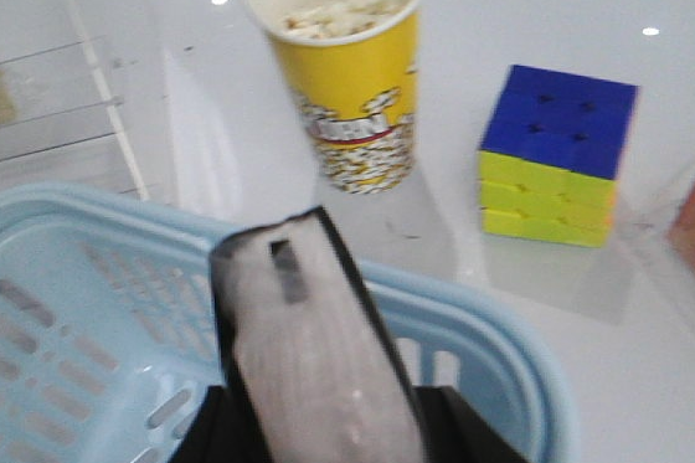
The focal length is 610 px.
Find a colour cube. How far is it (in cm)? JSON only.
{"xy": [555, 133], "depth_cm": 41.4}
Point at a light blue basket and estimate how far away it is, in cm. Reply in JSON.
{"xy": [72, 351], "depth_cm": 40.3}
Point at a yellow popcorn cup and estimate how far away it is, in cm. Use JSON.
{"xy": [351, 83], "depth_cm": 40.4}
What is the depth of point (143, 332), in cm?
43.5
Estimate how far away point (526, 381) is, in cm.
24.0
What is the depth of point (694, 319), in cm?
42.8
